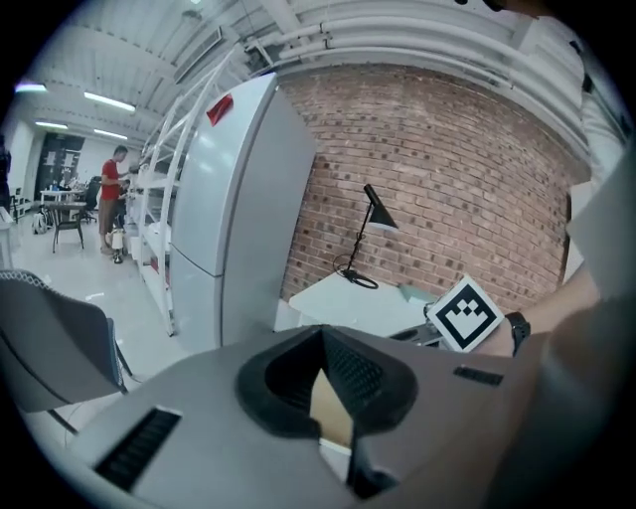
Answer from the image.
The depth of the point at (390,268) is eight hundred twenty-nine millimetres.
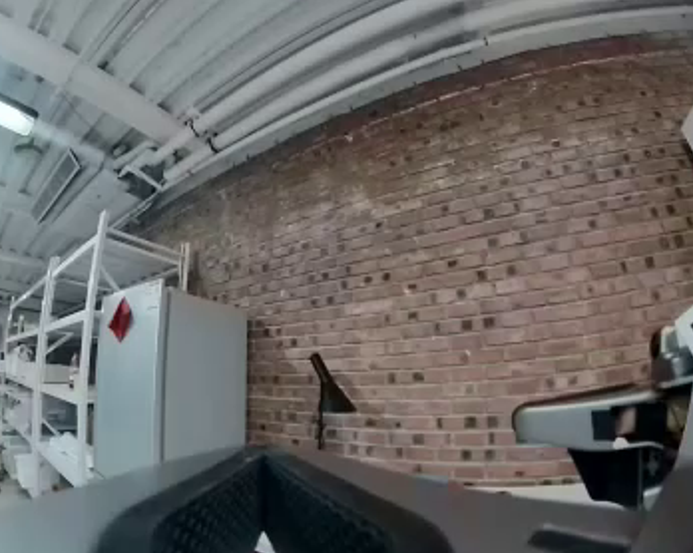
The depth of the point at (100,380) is nine hundred sixty-six millimetres.
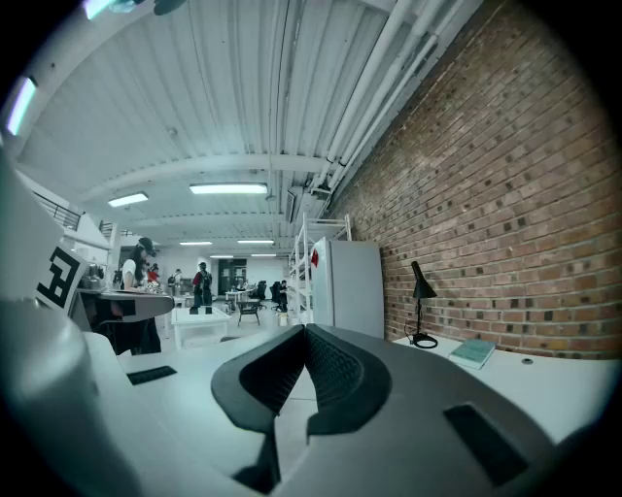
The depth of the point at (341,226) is one thousand nine hundred two millimetres.
